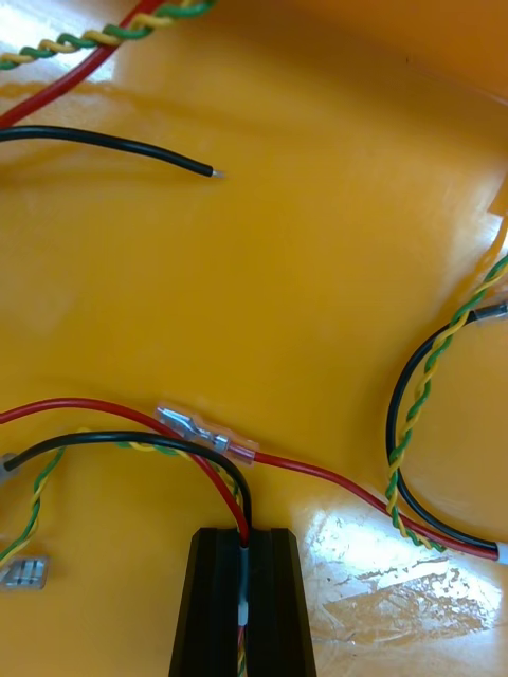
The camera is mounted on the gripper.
What distance is there between the surface at [20, 146] and the surface at [87, 669]?
A. 19cm B. 13cm C. 27cm
B
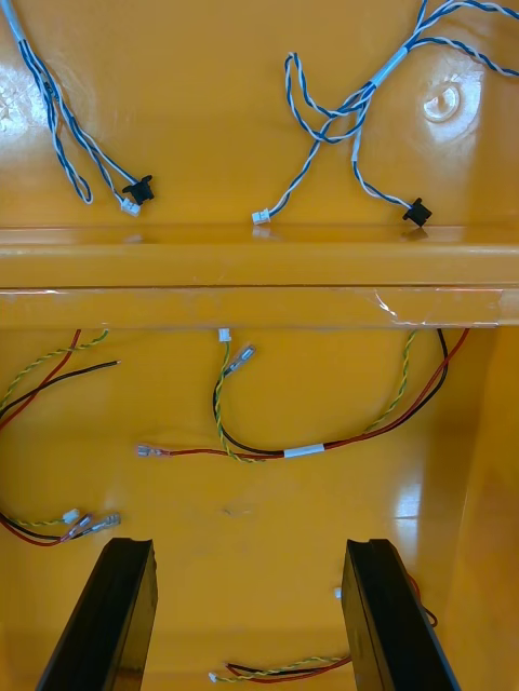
What distance is there between the surface at [393, 146] and the surface at [109, 72]?
A. 4cm B. 7cm C. 13cm D. 2cm
C
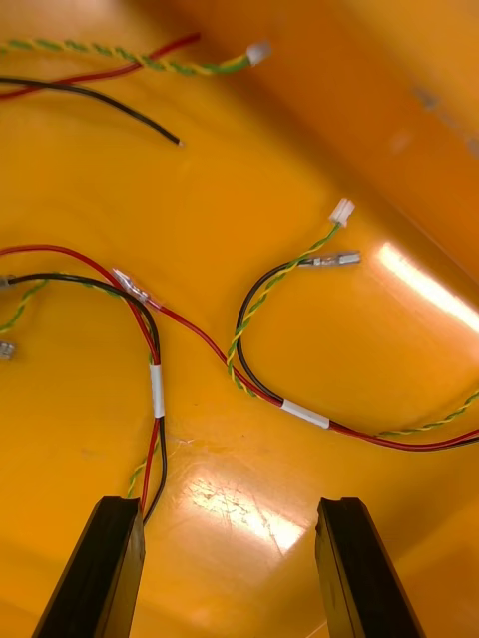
What distance is there between the surface at [446, 533] and the surface at [117, 360]?
A. 39cm B. 181cm C. 18cm D. 84cm
C
